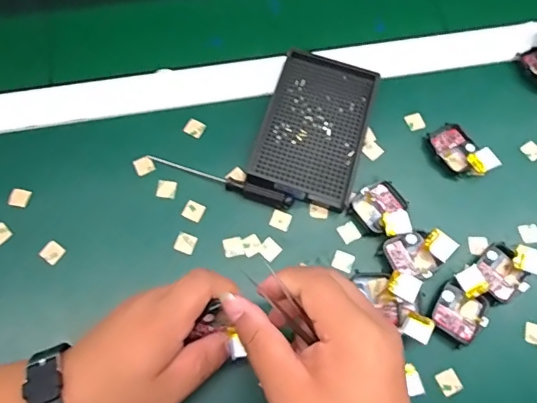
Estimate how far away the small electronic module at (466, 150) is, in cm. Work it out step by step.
Edges: (439, 128), (484, 174)
Physical size ≈ 5.9 cm
Size in the image = √((484 - 439)² + (174 - 128)²) = 64 px
Focal length ≈ 480 px
Distance = focal length × physical size / size in the image = 480 × 5.9 / 64 = 44.2 cm
